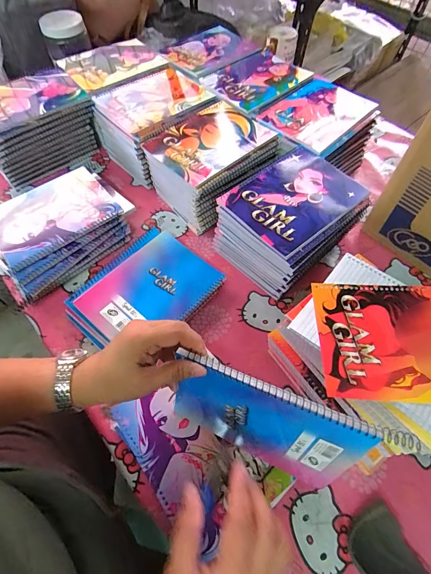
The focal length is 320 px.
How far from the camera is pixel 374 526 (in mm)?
362

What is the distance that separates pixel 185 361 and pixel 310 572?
291mm

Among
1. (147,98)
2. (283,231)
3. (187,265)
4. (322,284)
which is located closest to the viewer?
(322,284)

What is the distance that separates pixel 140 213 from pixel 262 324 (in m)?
0.327

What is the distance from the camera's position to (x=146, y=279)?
20.57 inches

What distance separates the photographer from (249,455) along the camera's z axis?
1.281ft

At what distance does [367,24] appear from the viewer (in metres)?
1.260

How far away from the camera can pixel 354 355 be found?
0.363m

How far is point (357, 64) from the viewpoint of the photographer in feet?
3.625

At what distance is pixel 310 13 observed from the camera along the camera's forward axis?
82.9 cm

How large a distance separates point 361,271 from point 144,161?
440mm

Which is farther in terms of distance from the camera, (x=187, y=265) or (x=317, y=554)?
(x=187, y=265)

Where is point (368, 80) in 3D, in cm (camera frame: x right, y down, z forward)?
(61.6, -83.2, 127.7)

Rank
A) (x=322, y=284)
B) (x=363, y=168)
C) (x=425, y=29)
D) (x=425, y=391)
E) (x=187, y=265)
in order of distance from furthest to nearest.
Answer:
(x=425, y=29) → (x=363, y=168) → (x=187, y=265) → (x=322, y=284) → (x=425, y=391)

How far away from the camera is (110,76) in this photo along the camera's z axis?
65.1 centimetres

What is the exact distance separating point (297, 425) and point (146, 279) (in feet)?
1.059

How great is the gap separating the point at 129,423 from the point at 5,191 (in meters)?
0.555

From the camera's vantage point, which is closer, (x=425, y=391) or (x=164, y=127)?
(x=425, y=391)

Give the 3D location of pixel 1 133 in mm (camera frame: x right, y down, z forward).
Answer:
(-382, -275, 565)

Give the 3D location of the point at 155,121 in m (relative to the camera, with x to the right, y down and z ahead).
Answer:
(-0.111, -0.306, 0.584)

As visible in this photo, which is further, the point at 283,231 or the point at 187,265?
the point at 187,265

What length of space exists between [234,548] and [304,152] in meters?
0.548

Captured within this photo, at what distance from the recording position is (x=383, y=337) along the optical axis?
0.377 meters
